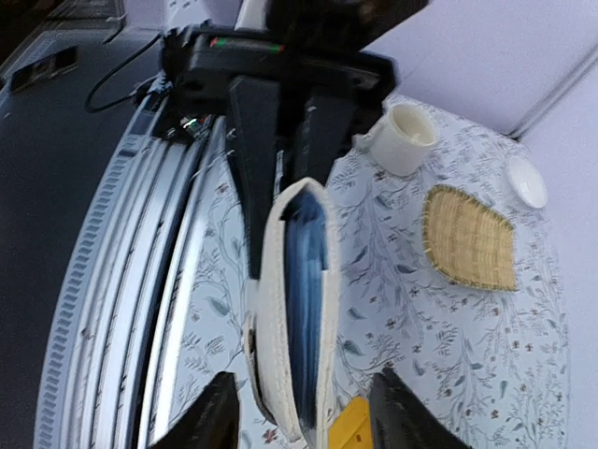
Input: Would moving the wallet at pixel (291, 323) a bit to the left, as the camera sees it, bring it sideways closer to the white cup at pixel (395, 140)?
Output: No.
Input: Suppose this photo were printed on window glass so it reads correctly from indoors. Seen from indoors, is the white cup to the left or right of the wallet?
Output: Right.
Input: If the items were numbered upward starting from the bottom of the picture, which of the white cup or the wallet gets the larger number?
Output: The white cup.
